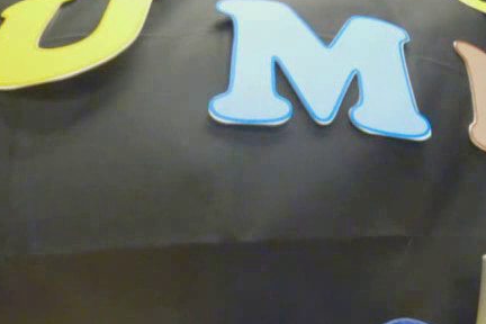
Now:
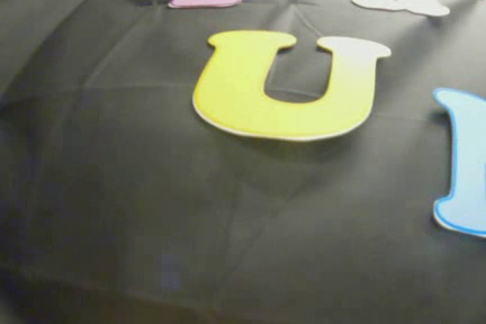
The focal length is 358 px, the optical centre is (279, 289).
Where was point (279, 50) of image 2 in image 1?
[63, 3]
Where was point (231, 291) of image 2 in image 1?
[20, 236]
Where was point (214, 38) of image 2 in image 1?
[7, 10]
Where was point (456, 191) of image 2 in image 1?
[235, 87]
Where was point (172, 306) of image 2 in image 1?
out of view
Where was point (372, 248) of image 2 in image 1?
[145, 160]
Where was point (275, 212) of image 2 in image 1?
[47, 149]
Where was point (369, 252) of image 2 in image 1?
[142, 165]
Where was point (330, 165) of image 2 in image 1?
[96, 91]
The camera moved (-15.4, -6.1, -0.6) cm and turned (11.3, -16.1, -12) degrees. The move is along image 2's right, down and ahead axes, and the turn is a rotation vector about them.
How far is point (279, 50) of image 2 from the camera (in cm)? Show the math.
Same point in image 1: (63, 3)
Lens distortion: too large to triangulate
Estimated depth ≈ 55.4 cm
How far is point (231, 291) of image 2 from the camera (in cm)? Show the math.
Same point in image 1: (20, 236)
Lens distortion: too large to triangulate
Estimated depth ≈ 52.0 cm
